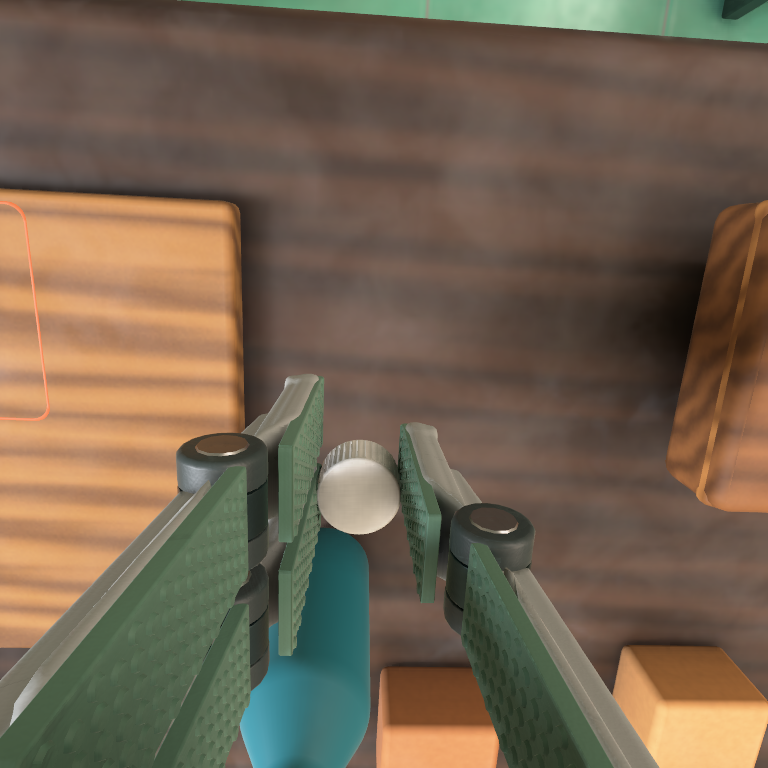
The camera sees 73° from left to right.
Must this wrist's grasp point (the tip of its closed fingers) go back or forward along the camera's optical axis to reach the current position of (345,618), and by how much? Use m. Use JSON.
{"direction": "forward", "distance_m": 0.071}

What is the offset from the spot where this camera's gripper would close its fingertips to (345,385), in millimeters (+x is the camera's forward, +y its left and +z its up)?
(120, 14, 32)

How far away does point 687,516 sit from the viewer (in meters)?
0.322

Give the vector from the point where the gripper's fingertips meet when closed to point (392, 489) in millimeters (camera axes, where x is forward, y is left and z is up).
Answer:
(7, -11, -4)

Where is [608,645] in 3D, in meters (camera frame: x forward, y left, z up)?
(0.346, -0.151, -0.176)

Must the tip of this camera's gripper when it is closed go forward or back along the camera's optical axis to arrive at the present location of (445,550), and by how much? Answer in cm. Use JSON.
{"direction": "back", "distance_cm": 3.2}

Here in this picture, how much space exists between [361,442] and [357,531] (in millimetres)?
32

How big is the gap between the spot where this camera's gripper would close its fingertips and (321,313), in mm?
132

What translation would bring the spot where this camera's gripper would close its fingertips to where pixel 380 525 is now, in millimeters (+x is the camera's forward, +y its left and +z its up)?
(11, -7, -18)

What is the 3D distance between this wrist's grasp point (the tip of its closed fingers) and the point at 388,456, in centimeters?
2.0

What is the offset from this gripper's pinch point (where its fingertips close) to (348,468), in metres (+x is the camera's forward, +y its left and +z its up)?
(0.005, 0.004, 0.003)

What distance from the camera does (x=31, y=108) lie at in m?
0.250

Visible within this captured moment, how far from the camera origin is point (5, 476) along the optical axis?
276mm

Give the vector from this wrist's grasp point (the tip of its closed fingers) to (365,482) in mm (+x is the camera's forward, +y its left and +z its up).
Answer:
(6, -2, -2)

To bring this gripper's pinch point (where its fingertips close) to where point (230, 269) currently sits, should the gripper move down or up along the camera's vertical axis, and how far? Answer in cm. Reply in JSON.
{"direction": "up", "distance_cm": 8.9}

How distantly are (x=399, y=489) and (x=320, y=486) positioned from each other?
1.08 inches

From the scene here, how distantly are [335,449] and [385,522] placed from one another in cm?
3.2

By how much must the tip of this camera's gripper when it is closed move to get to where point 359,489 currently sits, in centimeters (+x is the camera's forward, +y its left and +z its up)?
(0.7, 0.0, -0.4)

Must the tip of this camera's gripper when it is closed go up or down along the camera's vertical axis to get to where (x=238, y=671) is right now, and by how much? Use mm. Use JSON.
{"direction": "down", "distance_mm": 31}

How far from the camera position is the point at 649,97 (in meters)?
0.259
